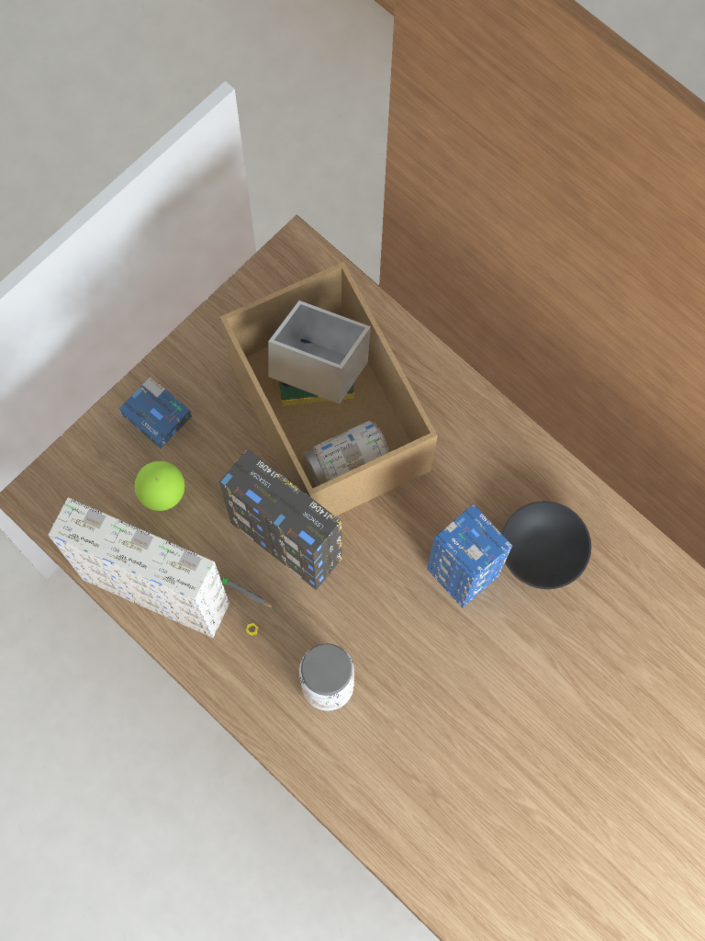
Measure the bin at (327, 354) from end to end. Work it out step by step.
Actual size: about 14.0 cm
Endpoints: (273, 334), (362, 368)
Size in the image = sqrt((362 - 273)^2 + (368 - 334)^2) = 95 px
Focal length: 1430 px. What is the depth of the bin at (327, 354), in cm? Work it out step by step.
Depth = focal length * actual size / size in the image = 1430 * 14.0 / 95 = 210.7 cm
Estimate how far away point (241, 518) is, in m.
2.066
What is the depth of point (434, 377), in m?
2.232
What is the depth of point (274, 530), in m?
1.972
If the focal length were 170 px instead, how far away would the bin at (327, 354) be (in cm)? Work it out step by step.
Depth = focal length * actual size / size in the image = 170 * 14.0 / 95 = 25.1 cm
